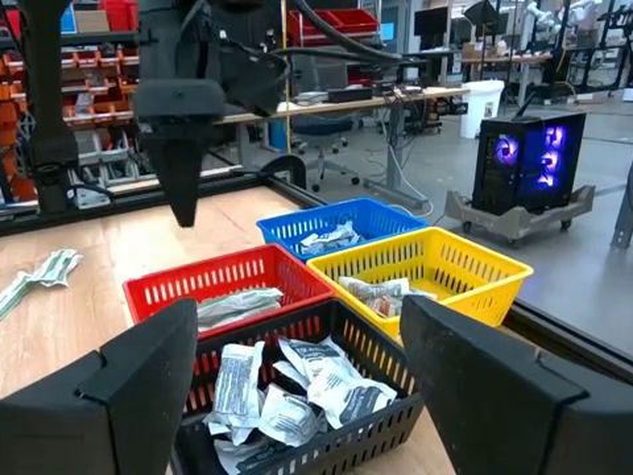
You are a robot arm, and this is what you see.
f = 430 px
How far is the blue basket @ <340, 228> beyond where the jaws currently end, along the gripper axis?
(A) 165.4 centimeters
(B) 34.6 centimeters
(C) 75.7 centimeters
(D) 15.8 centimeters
B
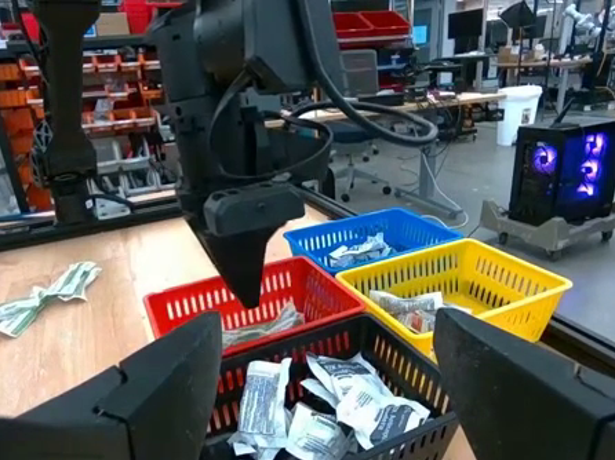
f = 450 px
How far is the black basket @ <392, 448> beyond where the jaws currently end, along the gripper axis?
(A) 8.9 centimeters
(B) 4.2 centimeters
A
